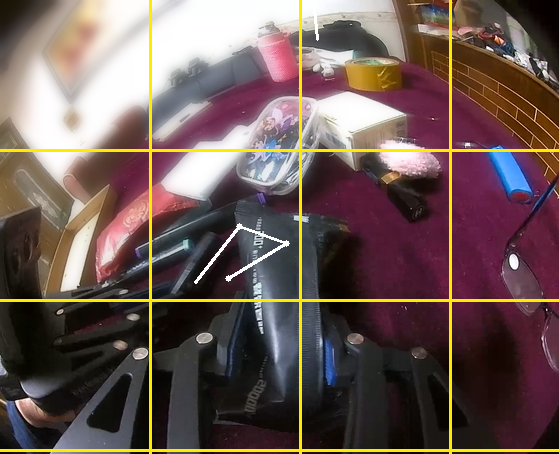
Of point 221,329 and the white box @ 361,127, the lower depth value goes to point 221,329.
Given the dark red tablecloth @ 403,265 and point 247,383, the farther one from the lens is the dark red tablecloth @ 403,265.
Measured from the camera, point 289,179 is 17.3 centimeters away.
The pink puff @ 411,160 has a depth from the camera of 14.1 centimeters.
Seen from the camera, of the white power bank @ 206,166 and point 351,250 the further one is the white power bank @ 206,166.
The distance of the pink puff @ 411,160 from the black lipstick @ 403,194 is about 2.9 centimeters.
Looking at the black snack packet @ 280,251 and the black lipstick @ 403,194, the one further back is the black lipstick.
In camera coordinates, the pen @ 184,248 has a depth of 19.1 centimeters.
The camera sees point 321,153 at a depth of 23.0 centimeters.
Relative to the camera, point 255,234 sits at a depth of 11.3 centimeters.
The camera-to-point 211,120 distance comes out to 46.2 centimeters.
